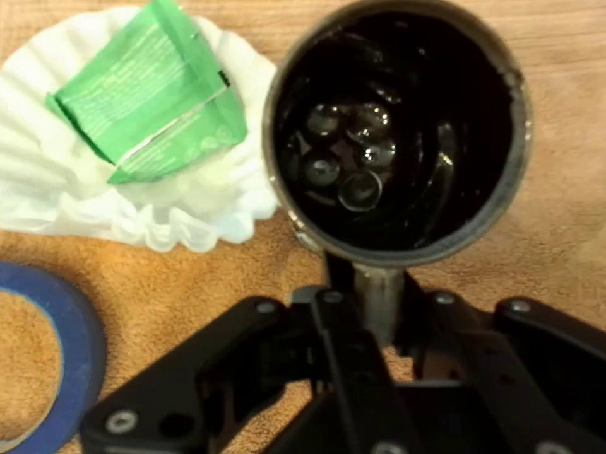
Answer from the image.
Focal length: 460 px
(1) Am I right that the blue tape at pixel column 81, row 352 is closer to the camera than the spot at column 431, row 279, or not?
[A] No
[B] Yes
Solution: B
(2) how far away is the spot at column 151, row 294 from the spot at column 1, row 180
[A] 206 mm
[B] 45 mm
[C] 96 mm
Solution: C
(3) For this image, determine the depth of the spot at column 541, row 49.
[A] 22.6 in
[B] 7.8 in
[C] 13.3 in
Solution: C
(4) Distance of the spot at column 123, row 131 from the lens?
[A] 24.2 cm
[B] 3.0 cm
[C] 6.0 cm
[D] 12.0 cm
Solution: A
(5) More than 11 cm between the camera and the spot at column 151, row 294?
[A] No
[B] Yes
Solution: B
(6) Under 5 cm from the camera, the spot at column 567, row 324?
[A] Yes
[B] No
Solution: B
